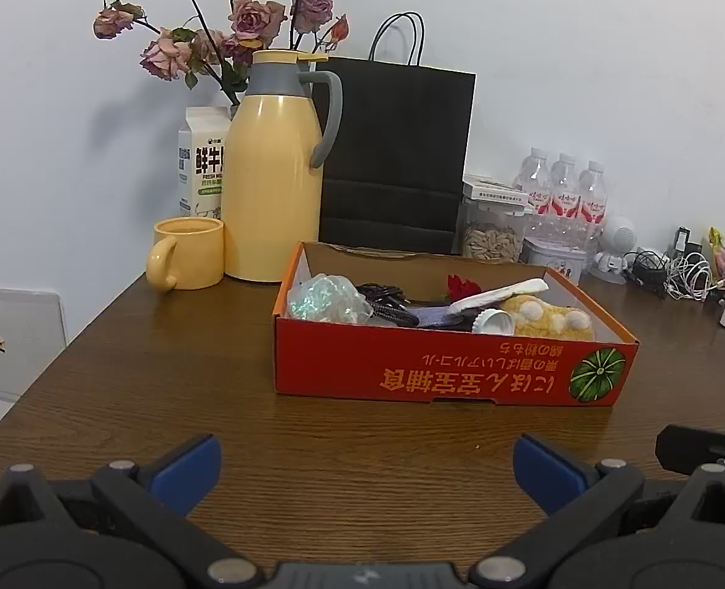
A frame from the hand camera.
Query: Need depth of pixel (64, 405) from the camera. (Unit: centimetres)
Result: 32 centimetres
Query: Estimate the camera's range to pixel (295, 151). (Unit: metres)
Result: 0.56 metres
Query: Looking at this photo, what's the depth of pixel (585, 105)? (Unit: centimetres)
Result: 77 centimetres
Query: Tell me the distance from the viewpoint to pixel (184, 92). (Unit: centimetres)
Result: 75 centimetres
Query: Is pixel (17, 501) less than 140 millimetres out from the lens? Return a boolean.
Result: true
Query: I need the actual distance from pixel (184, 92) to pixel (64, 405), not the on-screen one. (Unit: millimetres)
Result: 638 millimetres
